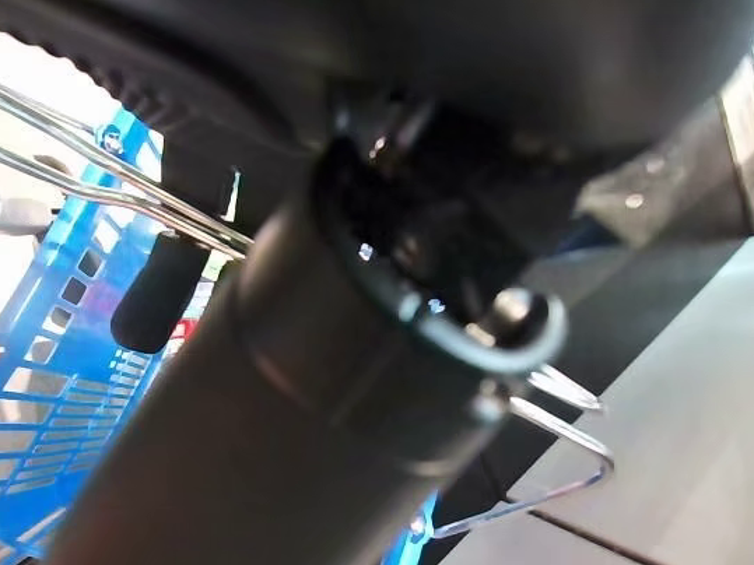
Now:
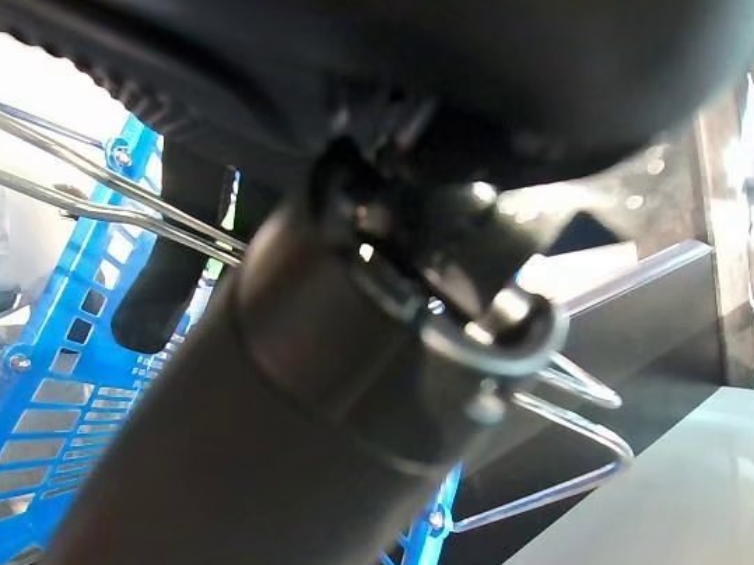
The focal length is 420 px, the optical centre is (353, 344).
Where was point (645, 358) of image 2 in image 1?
[673, 221]
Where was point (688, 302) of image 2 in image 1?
[711, 156]
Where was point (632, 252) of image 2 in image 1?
hidden
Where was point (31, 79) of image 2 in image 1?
out of view
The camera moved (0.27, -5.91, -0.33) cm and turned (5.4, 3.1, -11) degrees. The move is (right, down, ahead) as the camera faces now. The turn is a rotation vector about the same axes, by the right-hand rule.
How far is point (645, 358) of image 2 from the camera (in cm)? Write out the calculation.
Same point in image 1: (673, 221)
Lens distortion: small
With the camera's turn undone = (673, 221) rotated by (-5.4, -3.1, 11) degrees = (647, 324)
Disparity in y = 324 − 358 = -34 px
Pixels from centre = 324 − 344 = -20 px
Depth = (focal length × move down − pixels from centre × move ahead) ÷ disparity = (420 × (-5.91) − (-20) × (-0.33)) ÷ (-34) = (-2482.2 − 6.6) ÷ (-34) = -2488.8 ÷ (-34) = 73.2 cm
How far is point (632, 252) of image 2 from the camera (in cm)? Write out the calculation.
Same point in image 1: hidden, so can't triangulate
Depth ≈ 92.4 cm
